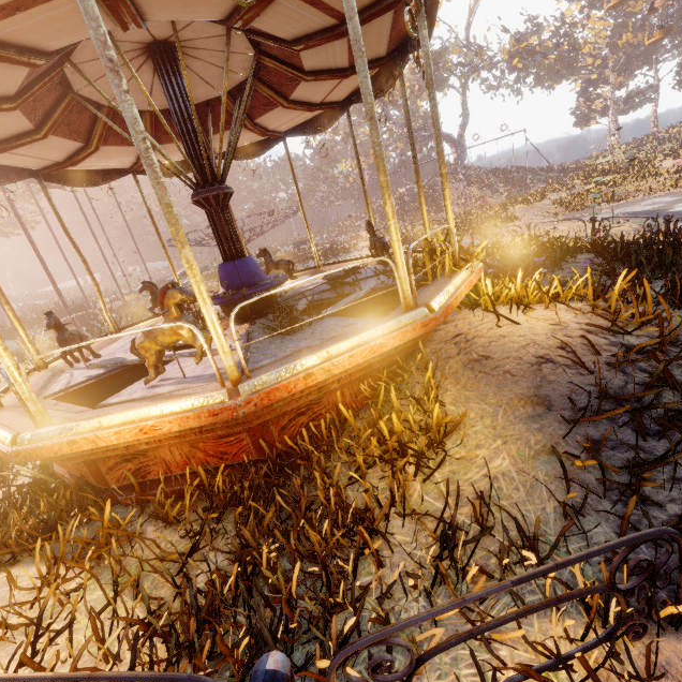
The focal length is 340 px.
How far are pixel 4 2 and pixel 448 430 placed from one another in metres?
5.00

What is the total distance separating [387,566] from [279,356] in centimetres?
212

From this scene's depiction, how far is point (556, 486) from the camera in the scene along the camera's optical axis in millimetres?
2394

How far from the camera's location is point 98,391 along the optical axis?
6.56 meters

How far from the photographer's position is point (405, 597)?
2.13 metres

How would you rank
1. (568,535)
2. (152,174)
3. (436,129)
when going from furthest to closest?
(436,129) > (152,174) > (568,535)

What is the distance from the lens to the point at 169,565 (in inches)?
111

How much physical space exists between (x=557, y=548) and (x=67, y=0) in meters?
5.52

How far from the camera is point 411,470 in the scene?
2.94 m

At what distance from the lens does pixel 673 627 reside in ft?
5.28

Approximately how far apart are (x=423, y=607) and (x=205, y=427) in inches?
81.6

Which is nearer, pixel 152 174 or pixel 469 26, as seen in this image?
pixel 152 174

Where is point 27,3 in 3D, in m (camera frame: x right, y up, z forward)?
(-2.57, 2.76, 2.82)

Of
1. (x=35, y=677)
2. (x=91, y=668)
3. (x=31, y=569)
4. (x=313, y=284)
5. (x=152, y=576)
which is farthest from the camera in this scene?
(x=313, y=284)

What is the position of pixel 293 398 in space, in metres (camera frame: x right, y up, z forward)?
(-0.43, -0.52, 3.07)

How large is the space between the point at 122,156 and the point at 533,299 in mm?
7984

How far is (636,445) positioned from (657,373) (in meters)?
0.56

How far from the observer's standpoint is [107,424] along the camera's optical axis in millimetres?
2856

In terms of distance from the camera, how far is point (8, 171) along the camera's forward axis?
20.9 ft

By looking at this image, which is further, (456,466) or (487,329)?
(487,329)

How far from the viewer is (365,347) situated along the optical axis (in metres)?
3.11

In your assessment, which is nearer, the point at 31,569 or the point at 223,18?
the point at 31,569

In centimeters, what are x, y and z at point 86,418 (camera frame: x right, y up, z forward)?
(-219, -67, 295)
